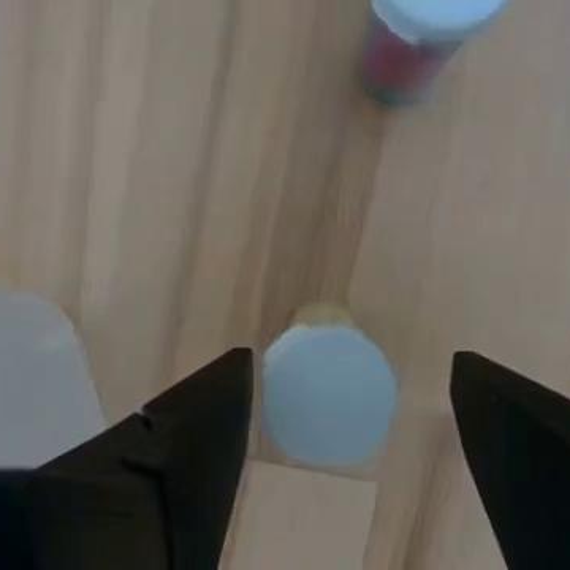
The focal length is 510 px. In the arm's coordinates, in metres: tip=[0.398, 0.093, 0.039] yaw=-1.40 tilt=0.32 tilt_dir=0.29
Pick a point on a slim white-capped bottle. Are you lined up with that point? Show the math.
Slim white-capped bottle: at (331, 395)
Going straight down, the gripper lands at: (363, 379)
Offset right in the picture ~ -0.007 m
Offset up in the picture ~ 0.000 m
Picture right, in the arm's axes = (cos(yaw), sin(yaw)) = (cos(-1.40), sin(-1.40)) = (0.170, -0.985)
Picture up, in the arm's axes = (-sin(yaw), cos(yaw)) = (0.985, 0.170)
Move = offset right * picture right + offset up * picture up = -0.007 * (0.170, -0.985) + 0.000 * (0.985, 0.170) = (-0.001, 0.007) m
Goal = tip + move = (0.398, 0.093) + (-0.001, 0.007) = (0.397, 0.100) m
Length of the move = sqrt((-0.001)**2 + 0.007**2) = 0.007 m
Lined up (within 0.02 m)? 0.007 < 0.02, so yes
